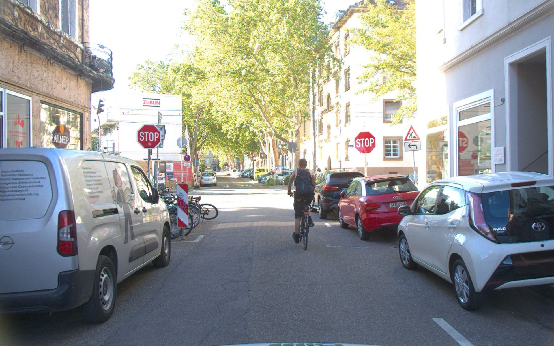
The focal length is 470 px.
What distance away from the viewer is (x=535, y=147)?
11.1m

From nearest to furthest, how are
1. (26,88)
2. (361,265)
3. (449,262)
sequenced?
(449,262) < (361,265) < (26,88)

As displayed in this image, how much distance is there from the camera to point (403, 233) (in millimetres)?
8006

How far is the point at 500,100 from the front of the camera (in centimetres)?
1164

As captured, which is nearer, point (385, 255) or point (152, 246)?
point (152, 246)

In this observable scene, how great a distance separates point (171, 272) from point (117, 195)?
228 cm

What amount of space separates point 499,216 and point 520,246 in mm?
363

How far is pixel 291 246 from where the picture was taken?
384 inches

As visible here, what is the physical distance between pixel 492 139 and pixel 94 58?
40.6 ft

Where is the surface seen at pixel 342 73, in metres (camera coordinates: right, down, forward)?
(5.99, -8.99, 45.37)

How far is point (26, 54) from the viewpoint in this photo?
11405 mm

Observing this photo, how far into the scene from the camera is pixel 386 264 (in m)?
7.98

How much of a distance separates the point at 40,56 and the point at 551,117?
484 inches

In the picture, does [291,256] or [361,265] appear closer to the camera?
[361,265]

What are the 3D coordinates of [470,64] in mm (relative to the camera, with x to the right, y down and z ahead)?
(5394, -2880, 13286)

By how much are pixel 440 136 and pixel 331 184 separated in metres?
4.24

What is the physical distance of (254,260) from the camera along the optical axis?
26.1 feet

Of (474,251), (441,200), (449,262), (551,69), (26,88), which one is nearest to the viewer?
(474,251)

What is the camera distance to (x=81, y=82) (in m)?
15.0

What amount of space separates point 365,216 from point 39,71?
356 inches

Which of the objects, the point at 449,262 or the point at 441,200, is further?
the point at 441,200

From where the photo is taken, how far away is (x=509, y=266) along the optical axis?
16.5 ft

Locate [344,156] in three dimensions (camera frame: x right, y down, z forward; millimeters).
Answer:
(6078, -1276, 45348)
